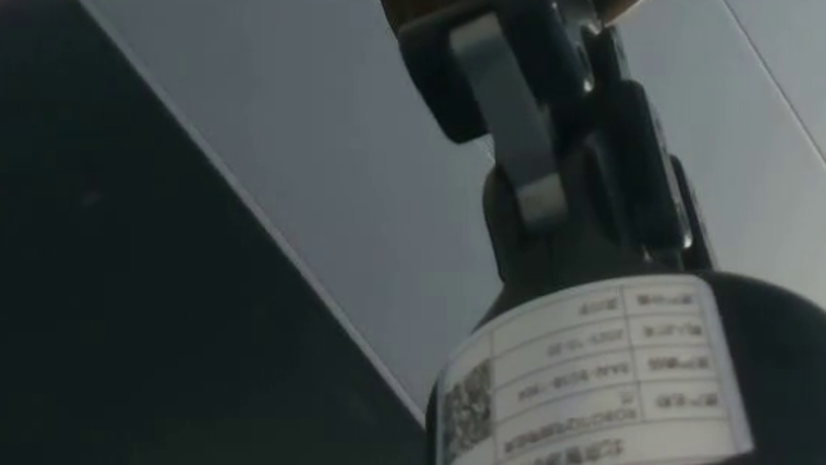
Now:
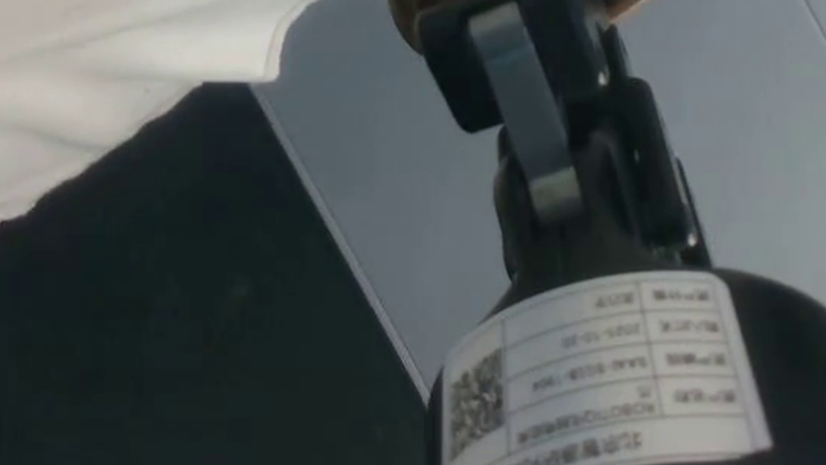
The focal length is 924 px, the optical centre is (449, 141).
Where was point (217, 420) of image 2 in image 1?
[94, 326]
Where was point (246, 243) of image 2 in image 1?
[91, 147]
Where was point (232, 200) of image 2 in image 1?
[67, 105]
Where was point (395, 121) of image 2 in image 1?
[229, 0]
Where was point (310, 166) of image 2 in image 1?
[146, 59]
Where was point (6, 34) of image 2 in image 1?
out of view
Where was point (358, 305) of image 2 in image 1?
[222, 192]
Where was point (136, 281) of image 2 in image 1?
out of view
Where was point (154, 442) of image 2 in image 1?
[33, 360]
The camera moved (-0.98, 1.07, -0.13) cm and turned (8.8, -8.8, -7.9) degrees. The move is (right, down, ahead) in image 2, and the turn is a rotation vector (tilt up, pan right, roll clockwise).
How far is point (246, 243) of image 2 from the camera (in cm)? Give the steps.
Same point in image 1: (91, 147)
Lens distortion: small
Corrected for the turn = (91, 147) rotated by (-8.8, 8.8, 7.9) degrees = (237, 248)
Parallax in x = 237 - 246 = -9 px, too small to triangulate
Depth by eye ≈ 152.5 cm
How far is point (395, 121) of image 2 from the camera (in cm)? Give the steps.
Same point in image 1: (229, 0)
Lens distortion: small
Corrected for the turn = (229, 0) rotated by (-8.8, 8.8, 7.9) degrees = (387, 126)
Parallax in x = 387 - 395 = -8 px, too small to triangulate
Depth by eye ≈ 148.4 cm
